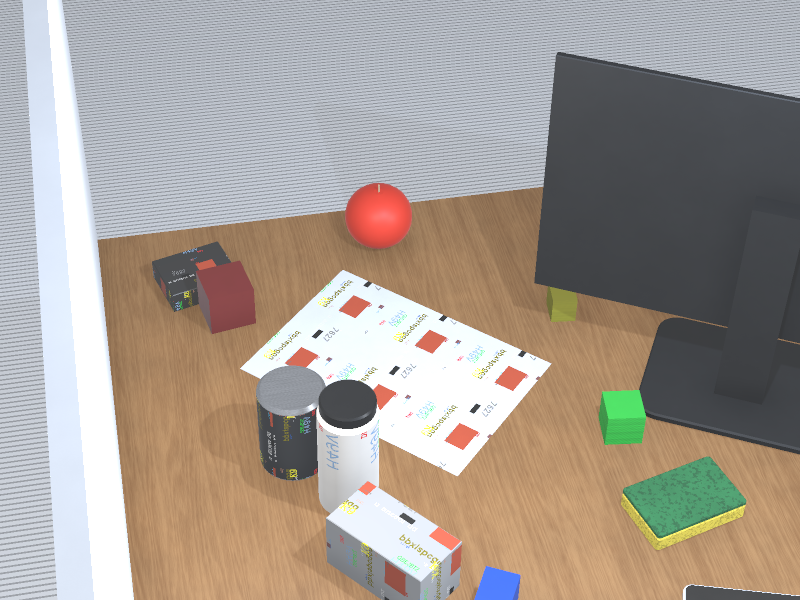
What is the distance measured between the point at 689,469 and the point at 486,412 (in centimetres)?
23.9

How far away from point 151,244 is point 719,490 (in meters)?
0.778

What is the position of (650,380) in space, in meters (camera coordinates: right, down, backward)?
(0.288, 0.093, -1.830)

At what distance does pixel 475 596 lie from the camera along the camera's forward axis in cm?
156.6

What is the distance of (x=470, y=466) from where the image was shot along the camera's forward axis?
68.58 inches

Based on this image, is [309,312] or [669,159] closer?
[669,159]

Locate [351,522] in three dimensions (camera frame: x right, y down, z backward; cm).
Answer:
(-4.8, 22.2, -158.9)

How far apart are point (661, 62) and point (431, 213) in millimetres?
1495

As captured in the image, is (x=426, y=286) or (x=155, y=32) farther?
(x=155, y=32)

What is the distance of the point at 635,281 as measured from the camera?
178.0cm

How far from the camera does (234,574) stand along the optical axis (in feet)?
5.344

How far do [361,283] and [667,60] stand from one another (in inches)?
65.21

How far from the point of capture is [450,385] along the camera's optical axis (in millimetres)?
1833

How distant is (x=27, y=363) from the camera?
106.63 inches

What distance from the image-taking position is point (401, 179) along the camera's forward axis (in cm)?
309.6

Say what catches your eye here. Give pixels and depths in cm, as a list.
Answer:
- sponge [683,502]: 167.4 cm
- can [289,421]: 165.5 cm

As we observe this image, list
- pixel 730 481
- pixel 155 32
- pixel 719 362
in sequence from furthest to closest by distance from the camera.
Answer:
pixel 155 32 → pixel 719 362 → pixel 730 481

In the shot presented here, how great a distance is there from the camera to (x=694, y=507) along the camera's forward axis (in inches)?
65.72
